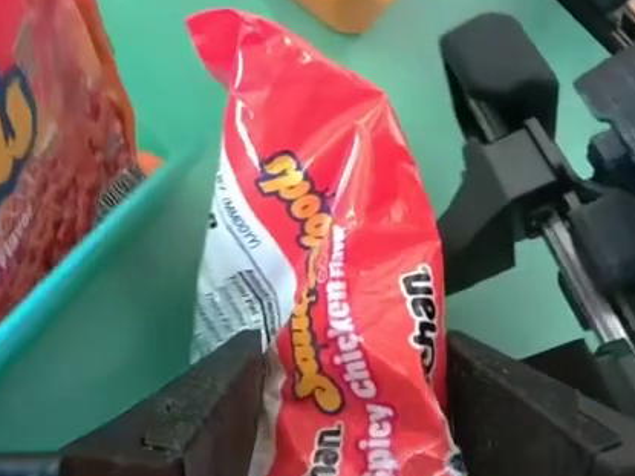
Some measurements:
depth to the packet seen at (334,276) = 9.7 cm
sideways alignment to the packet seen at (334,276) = Left: 0.5 cm
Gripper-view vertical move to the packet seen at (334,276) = Up
